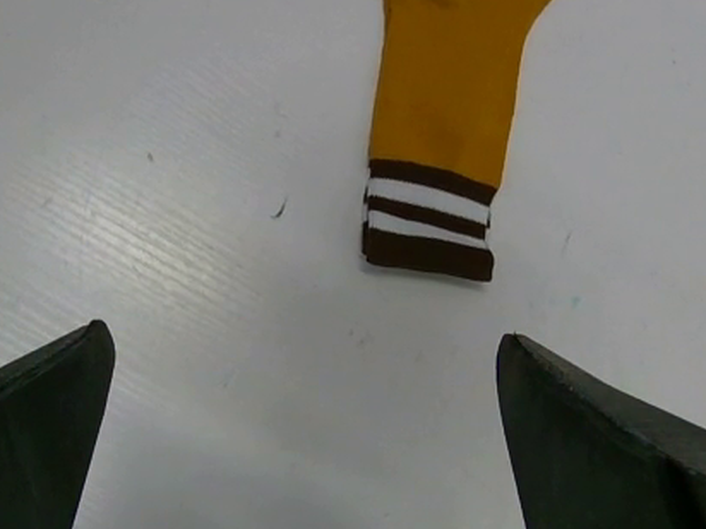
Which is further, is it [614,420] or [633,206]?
[633,206]

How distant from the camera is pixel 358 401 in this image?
0.341m

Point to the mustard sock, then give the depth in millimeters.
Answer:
(470, 40), 376 millimeters

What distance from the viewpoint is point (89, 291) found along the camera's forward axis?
312 millimetres

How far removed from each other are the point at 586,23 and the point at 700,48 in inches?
3.27

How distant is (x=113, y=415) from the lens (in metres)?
0.308

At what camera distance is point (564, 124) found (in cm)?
39.6

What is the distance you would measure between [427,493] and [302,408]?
0.080m

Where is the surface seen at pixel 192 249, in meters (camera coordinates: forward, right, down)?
(0.328, -0.079, -0.008)

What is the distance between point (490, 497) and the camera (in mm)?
355

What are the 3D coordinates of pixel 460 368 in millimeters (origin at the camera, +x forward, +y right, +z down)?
(359, 57, 56)

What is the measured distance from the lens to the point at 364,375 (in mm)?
344

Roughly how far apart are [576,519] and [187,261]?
0.834 feet

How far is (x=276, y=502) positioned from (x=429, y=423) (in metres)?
0.087

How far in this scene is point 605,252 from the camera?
0.393 meters

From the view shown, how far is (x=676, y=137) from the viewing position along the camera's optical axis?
1.370ft

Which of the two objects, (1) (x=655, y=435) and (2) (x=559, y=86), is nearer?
(1) (x=655, y=435)

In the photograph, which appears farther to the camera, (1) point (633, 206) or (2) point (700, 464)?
(1) point (633, 206)
